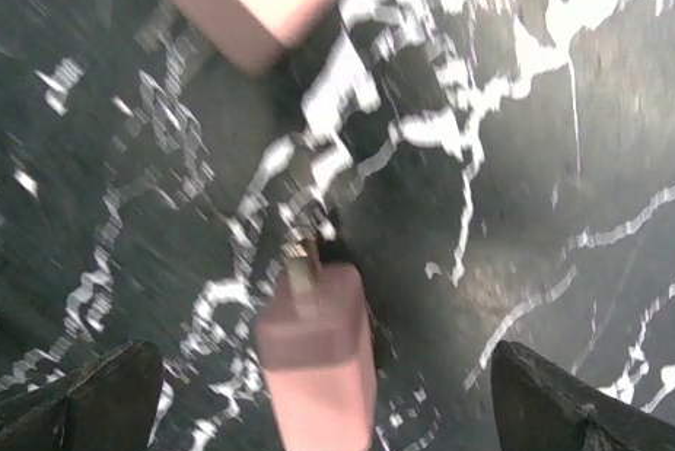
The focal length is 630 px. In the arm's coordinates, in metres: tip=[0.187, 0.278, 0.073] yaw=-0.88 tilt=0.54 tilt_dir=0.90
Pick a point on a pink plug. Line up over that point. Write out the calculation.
Pink plug: pixel (314, 324)
Where the gripper would land: (335, 315)
Error right in the picture ≈ -0.005 m
Error up in the picture ≈ -0.002 m
Picture right, in the arm's axes = (cos(yaw), sin(yaw)) = (cos(-0.88), sin(-0.88)) = (0.637, -0.771)
Picture up, in the arm's axes = (-sin(yaw), cos(yaw)) = (0.771, 0.637)
Move = error right · picture right + error up · picture up = -0.005 · (0.637, -0.771) + (-0.002) · (0.771, 0.637) = (-0.005, 0.003) m
Goal = tip + move = (0.187, 0.278) + (-0.005, 0.003) = (0.182, 0.281) m
Length of the move = √((-0.005)² + 0.003²) = 0.006 m
Lined up to begin with (within 0.02 m)? 0.006 < 0.02, so yes
